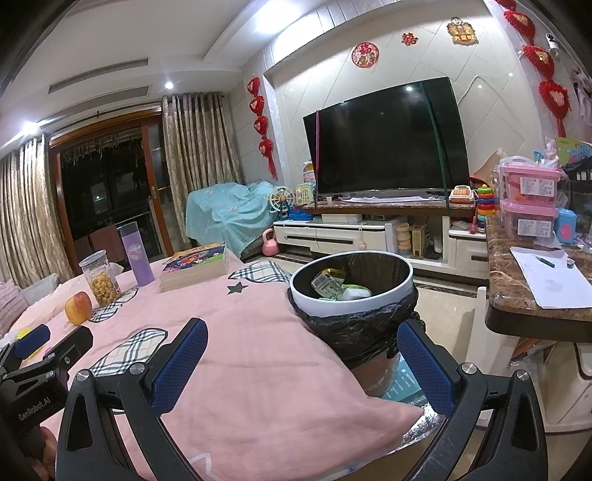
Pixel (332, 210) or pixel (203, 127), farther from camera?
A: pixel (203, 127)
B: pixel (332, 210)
A
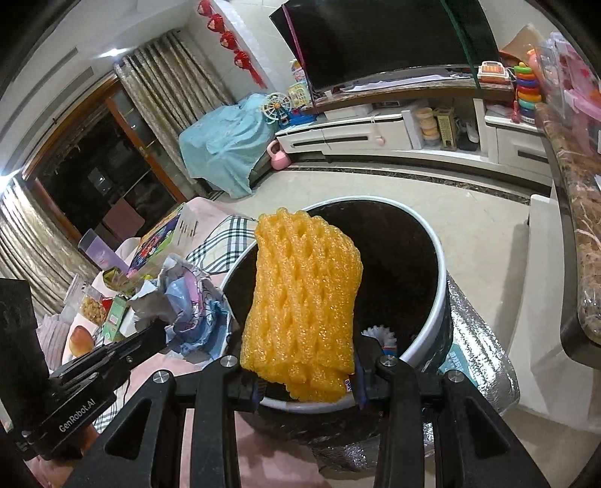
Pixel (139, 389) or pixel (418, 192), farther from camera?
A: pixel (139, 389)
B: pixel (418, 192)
B
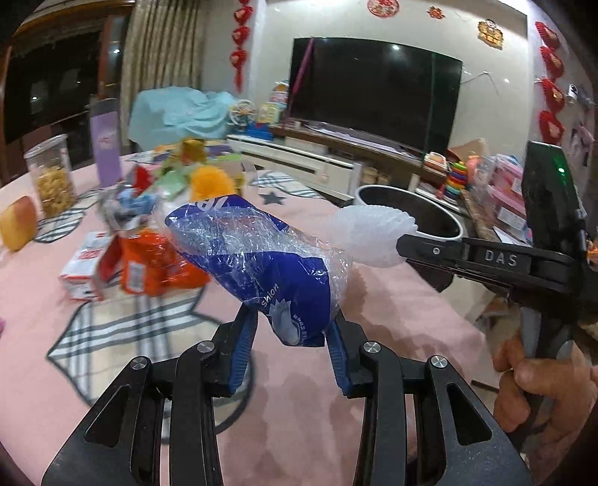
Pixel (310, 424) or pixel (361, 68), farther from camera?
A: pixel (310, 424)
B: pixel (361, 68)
B
